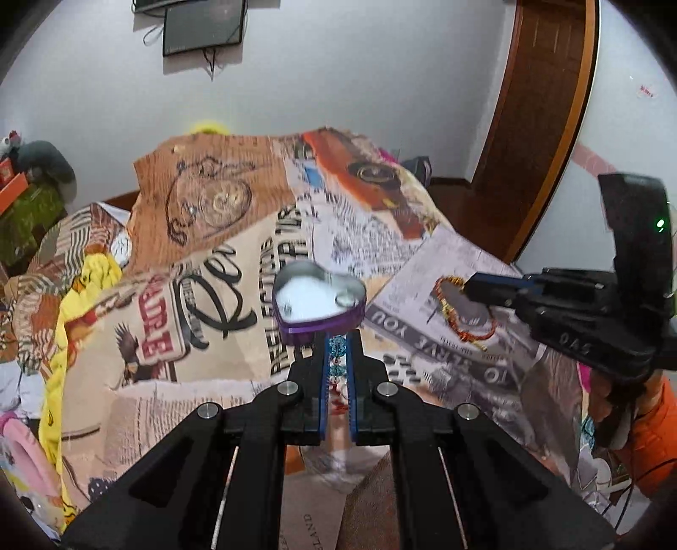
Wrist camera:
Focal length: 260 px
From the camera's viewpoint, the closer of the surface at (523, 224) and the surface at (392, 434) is the surface at (392, 434).
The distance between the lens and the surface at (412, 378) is 21.3 cm.
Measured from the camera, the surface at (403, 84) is 130.7 cm away.
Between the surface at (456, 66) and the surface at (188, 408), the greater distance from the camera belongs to the surface at (456, 66).
